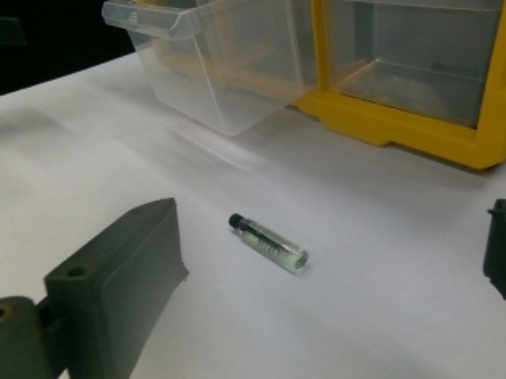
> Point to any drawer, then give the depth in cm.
<218, 54>, 19.9 cm
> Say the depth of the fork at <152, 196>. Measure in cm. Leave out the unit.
Not in the image.
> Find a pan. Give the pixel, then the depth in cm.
Not found.
